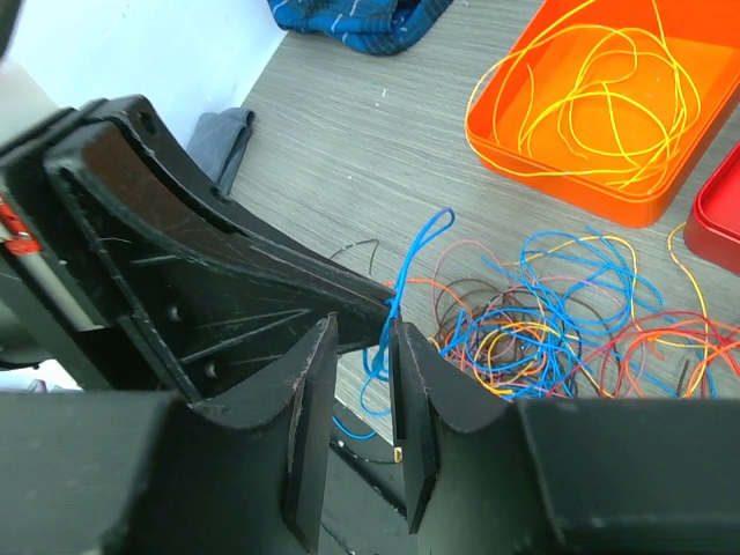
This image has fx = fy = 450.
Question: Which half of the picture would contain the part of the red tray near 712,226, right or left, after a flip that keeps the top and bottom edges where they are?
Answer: left

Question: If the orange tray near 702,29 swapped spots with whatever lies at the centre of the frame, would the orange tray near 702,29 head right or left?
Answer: left

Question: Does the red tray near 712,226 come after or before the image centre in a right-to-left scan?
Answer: before

